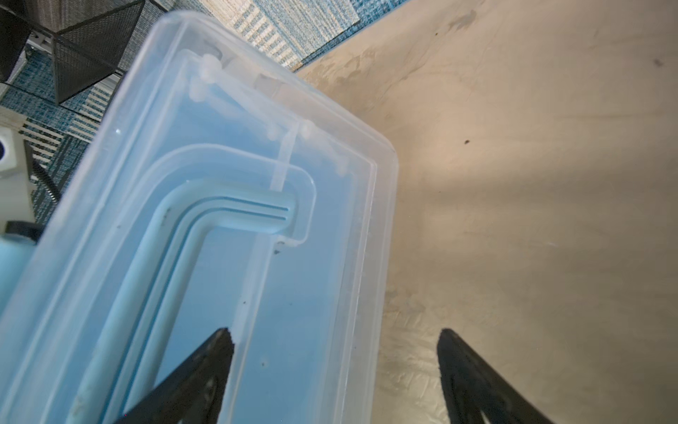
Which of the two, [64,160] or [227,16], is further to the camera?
[64,160]

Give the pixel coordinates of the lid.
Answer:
(205, 205)

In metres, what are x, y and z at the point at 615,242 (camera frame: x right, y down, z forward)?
(0.127, 0.014, 0.108)

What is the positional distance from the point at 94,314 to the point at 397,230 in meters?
0.167

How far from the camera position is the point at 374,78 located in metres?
0.261

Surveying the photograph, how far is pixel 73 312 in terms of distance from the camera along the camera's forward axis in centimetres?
8.6

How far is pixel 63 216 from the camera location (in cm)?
8.2

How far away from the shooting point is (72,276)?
86 mm

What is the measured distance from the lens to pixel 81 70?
41.9cm

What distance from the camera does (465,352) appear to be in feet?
0.259

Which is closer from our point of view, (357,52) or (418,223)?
(418,223)

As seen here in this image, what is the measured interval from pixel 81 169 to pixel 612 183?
230mm

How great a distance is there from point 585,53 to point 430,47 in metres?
0.115

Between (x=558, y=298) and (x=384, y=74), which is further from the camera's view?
(x=384, y=74)

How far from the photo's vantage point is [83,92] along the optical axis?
0.594 metres

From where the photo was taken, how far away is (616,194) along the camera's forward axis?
0.113 m

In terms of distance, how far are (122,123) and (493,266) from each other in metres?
0.191

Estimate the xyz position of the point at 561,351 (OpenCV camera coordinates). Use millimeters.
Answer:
(102, 60, 108)
